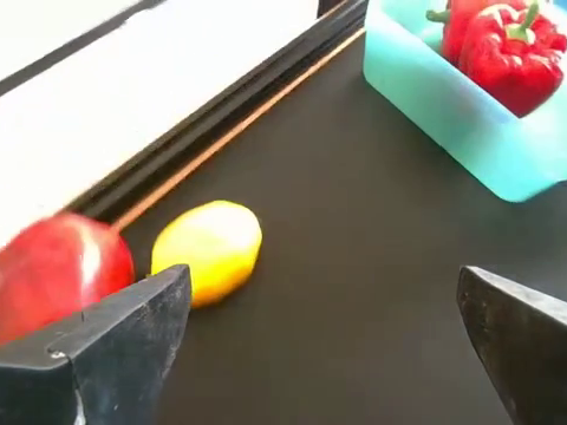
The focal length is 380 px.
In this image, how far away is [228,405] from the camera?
0.20 m

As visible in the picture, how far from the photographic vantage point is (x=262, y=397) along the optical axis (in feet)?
0.66

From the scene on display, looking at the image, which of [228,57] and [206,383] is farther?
[228,57]

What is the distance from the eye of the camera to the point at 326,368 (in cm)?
20.9

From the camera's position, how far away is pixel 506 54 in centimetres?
24.2

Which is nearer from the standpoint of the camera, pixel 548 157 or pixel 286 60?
pixel 548 157

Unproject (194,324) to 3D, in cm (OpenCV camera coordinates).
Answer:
(-5.1, 6.4, 21.9)

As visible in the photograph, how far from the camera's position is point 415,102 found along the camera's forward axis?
0.28 m

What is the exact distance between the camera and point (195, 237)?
20.4cm

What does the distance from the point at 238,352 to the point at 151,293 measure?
139mm

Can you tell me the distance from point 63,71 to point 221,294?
23.2 centimetres

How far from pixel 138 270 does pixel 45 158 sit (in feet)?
0.36

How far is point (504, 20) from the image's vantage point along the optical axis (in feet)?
0.80

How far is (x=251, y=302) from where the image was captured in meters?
0.23

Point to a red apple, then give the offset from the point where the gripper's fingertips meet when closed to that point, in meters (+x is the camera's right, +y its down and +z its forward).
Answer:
(36, 289), offset (-0.116, 0.012, 0.051)

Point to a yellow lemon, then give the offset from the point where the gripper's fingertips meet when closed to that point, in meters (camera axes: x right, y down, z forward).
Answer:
(207,250), offset (-0.053, 0.000, 0.094)

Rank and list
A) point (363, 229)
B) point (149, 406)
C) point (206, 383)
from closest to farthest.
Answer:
point (149, 406) < point (206, 383) < point (363, 229)

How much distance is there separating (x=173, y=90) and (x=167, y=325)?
9.48 inches

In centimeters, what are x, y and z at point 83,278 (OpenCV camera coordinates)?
(-8.9, 2.9, 17.1)
